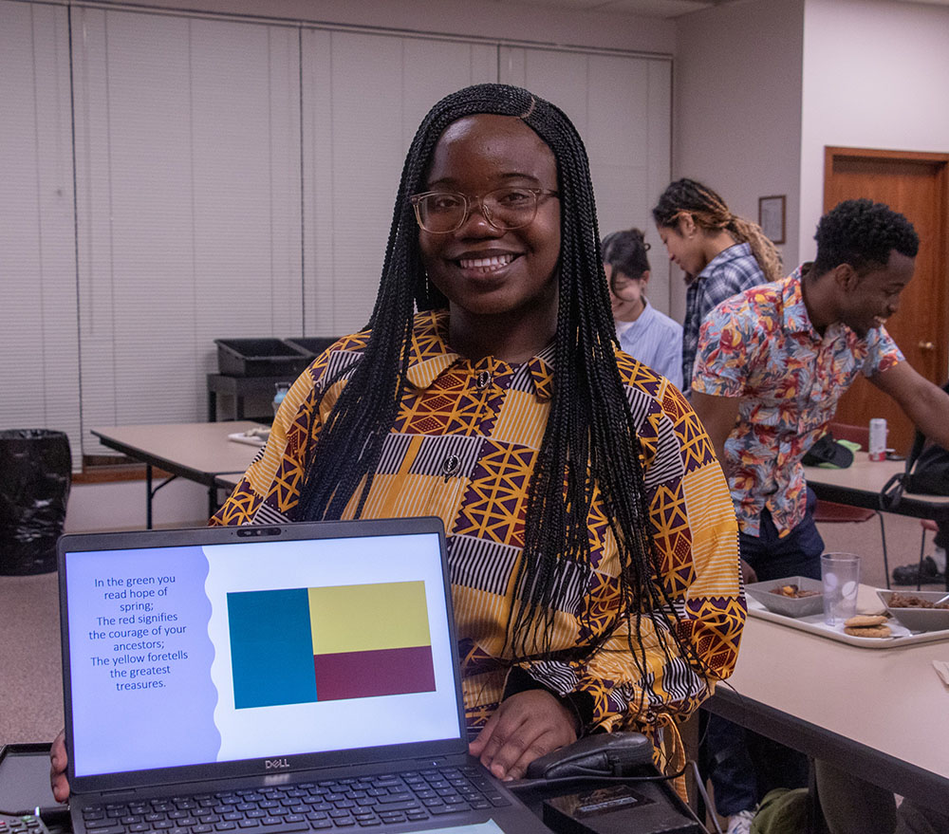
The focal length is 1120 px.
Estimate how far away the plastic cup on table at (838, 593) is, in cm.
209.6
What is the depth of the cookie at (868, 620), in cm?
199.6
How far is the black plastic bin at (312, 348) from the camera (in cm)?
674.6
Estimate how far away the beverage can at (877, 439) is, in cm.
419.1
